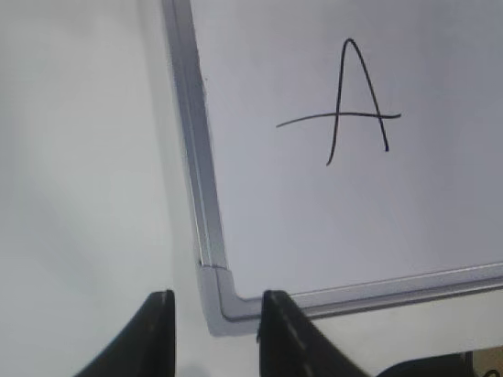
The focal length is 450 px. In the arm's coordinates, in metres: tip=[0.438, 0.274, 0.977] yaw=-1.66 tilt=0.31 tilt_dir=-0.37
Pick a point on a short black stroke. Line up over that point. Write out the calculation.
Short black stroke: pixel (349, 41)
Where the gripper would land: (191, 239)
Offset right in the image ≈ 0.101 m
Offset up in the image ≈ 0.129 m
Image right, in the arm's axes = (cos(yaw), sin(yaw)) = (cos(-1.66), sin(-1.66)) = (-0.089, -0.996)
Image up, in the arm's axes = (-sin(yaw), cos(yaw)) = (0.996, -0.089)
Move = offset right * image right + offset up * image up = 0.101 * (-0.089, -0.996) + 0.129 * (0.996, -0.089) = (0.119, -0.112) m
Goal = tip + move = (0.438, 0.274) + (0.119, -0.112) = (0.557, 0.162) m
Length of the move = sqrt(0.119^2 + (-0.112)^2) = 0.163 m
Lined up before moving (within 0.02 m)? 0.163 >= 0.02, so no
